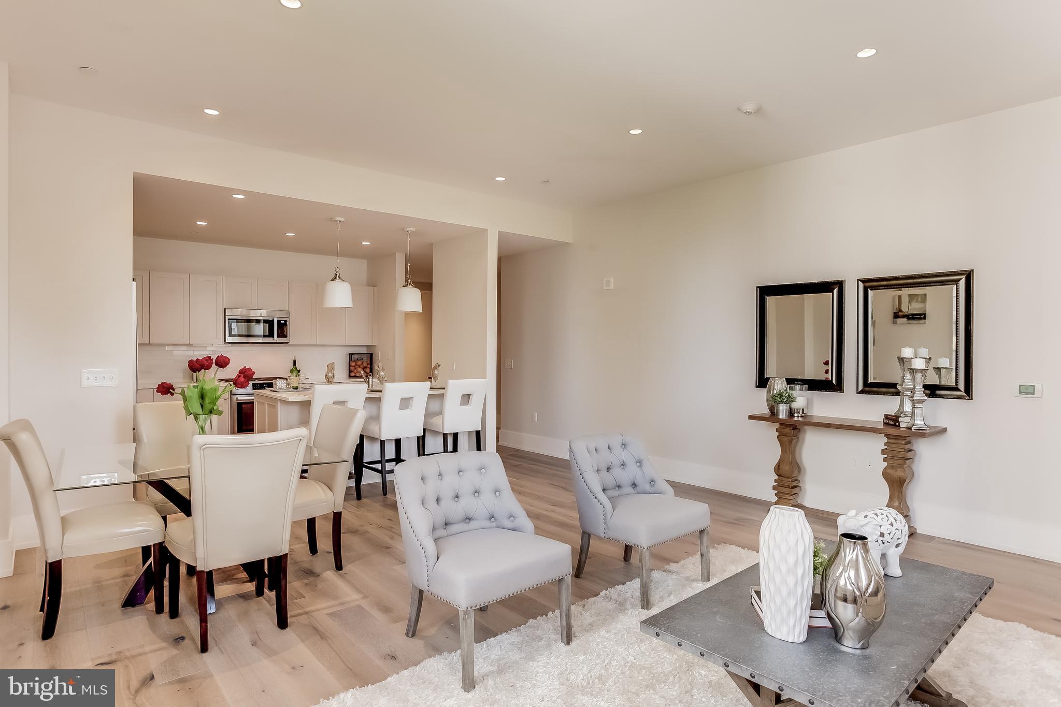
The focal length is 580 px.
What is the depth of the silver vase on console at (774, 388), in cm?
472.3
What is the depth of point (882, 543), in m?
2.23
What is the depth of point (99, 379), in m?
3.94
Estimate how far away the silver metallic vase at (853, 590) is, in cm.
174.5
